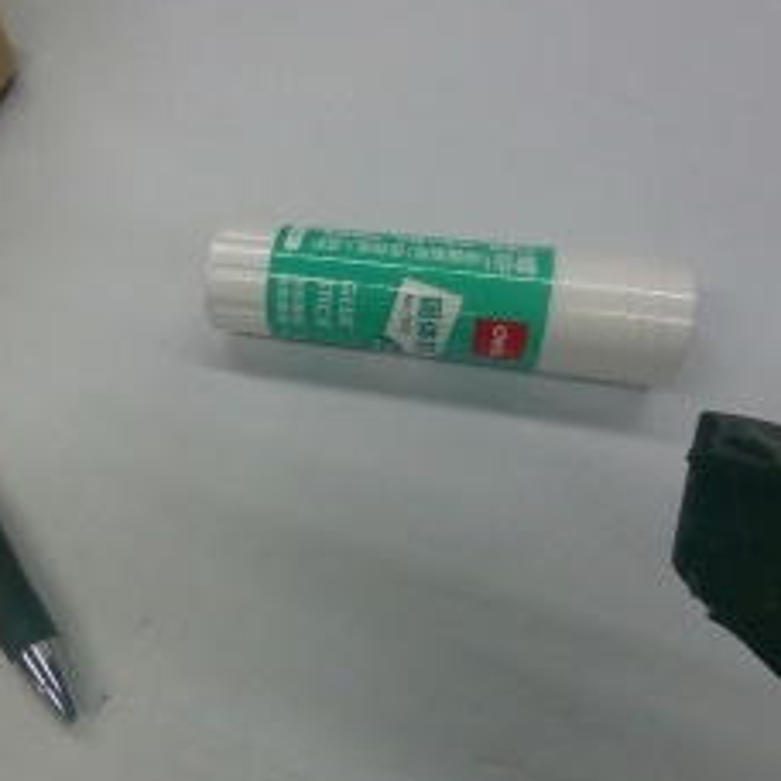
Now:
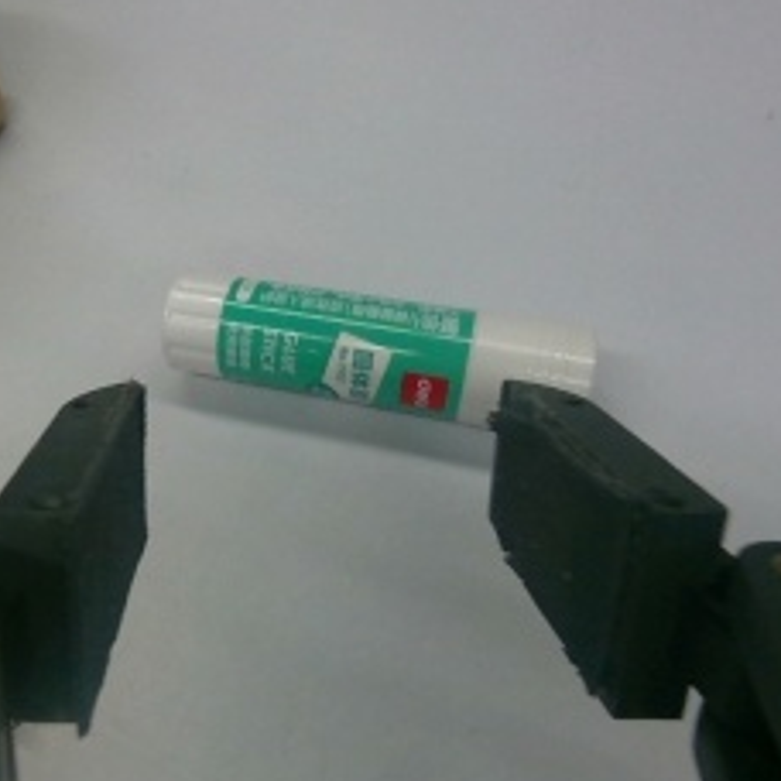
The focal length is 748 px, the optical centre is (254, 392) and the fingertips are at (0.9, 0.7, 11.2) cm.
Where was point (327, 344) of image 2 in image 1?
[389, 292]
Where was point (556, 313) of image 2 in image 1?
[635, 247]
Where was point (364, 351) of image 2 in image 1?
[432, 298]
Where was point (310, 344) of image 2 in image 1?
[369, 293]
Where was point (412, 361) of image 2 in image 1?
[486, 307]
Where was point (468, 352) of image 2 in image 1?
[549, 295]
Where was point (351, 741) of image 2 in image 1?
[436, 725]
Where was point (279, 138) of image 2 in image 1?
[311, 74]
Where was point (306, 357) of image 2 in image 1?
[366, 308]
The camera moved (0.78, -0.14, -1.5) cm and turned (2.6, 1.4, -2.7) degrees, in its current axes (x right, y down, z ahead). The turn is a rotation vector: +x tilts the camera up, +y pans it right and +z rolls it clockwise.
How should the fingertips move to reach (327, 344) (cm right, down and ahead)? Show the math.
Match in image 1: (389, 292)
Lens distortion: small
With the camera's turn undone = (389, 292) rotated by (-2.6, -1.4, 2.7) degrees = (373, 333)
Parallax in x = 373 - 327 = 46 px
Pixels from centre = 373 - 254 = 119 px
Depth = (focal length · move right - pixels from centre · move ahead) / parallax = (748 · 0.78 - 119 · (-1.5)) / 46 = (583.44 - (-178.5)) / 46 = 761.94 / 46 = 16.6 cm
Right of the camera = (x - centre x) · depth / focal length = (327 - 254) · 16.6 / 748 = 1.6 cm
Down from the camera = (y - centre y) · depth / focal length = (344 - 392) · 16.6 / 748 = -1.1 cm
Offset = (right, down, depth) - fingertips = (1.6, -1.1, 16.6) - (0.9, 0.7, 11.2) = (0.7, -1.8, 5.4) cm
Between the fingers? no
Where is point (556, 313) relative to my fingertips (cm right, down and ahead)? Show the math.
Match in image 1: (635, 247)
Lens distortion: small
With the camera's turn undone = (635, 247) rotated by (-2.6, -1.4, 2.7) degrees = (615, 301)
Parallax in x = 615 - 556 = 59 px
Pixels from centre = 615 - 254 = 361 px
Depth = (focal length · move right - pixels from centre · move ahead) / parallax = (748 · 0.78 - 361 · (-1.5)) / 59 = (583.44 - (-541.5)) / 59 = 1124.94 / 59 = 19.1 cm
Right of the camera = (x - centre x) · depth / focal length = (556 - 254) · 19.1 / 748 = 7.7 cm
Down from the camera = (y - centre y) · depth / focal length = (313 - 392) · 19.1 / 748 = -2.0 cm
Offset = (right, down, depth) - fingertips = (7.7, -2.0, 19.1) - (0.9, 0.7, 11.2) = (6.8, -2.7, 7.9) cm
Between the fingers? no
